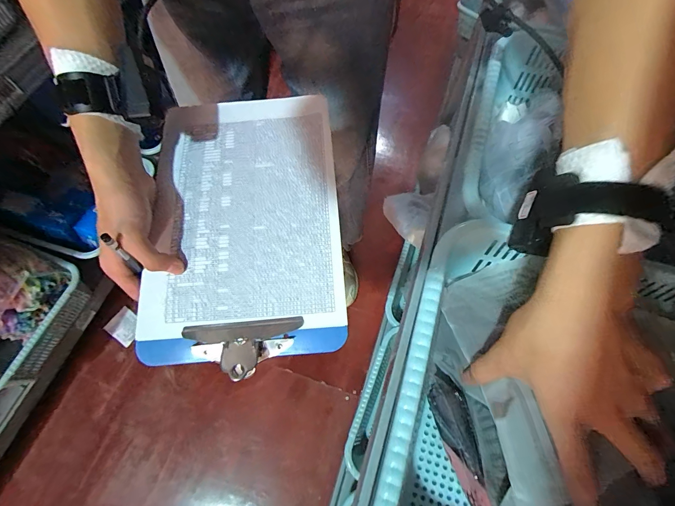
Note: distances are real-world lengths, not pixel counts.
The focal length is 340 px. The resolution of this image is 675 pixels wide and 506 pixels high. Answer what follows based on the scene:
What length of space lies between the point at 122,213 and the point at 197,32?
1.100 feet

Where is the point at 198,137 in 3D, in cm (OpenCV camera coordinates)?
(-17.3, -14.3, 41.9)

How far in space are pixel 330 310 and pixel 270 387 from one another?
714mm

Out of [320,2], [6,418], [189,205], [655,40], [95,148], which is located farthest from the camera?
[6,418]

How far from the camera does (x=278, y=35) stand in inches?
19.35

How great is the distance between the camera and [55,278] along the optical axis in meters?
0.748

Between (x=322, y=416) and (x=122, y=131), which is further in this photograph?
(x=322, y=416)

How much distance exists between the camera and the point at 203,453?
863 millimetres

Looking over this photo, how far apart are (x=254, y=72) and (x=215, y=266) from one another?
1.174 feet

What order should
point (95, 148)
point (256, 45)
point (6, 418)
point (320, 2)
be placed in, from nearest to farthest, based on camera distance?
point (95, 148) → point (320, 2) → point (256, 45) → point (6, 418)

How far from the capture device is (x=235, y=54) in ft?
1.705

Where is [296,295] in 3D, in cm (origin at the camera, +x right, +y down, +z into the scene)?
(-4.3, 4.5, 35.4)

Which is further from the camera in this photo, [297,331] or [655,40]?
[297,331]

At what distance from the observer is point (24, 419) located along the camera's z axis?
0.744 meters

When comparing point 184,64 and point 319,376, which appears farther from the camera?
point 319,376

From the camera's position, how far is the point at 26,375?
0.735 metres

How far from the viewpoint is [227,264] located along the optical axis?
36.2cm

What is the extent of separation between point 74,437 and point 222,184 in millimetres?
852

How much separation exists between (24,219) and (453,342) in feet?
3.053

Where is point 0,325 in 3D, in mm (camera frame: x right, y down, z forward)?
(-674, 145, 675)

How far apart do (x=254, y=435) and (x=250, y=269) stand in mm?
727

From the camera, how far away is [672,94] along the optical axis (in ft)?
0.633

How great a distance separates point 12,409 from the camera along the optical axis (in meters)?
0.721
